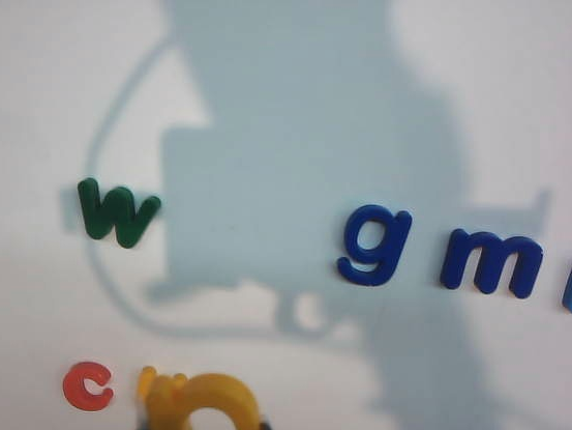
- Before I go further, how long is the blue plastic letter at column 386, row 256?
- Along its longest axis, the blue plastic letter at column 386, row 256 measures 32 mm.
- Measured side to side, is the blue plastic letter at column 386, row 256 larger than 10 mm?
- Yes
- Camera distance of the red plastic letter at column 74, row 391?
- The range from the camera to the red plastic letter at column 74, row 391 is 223 mm.
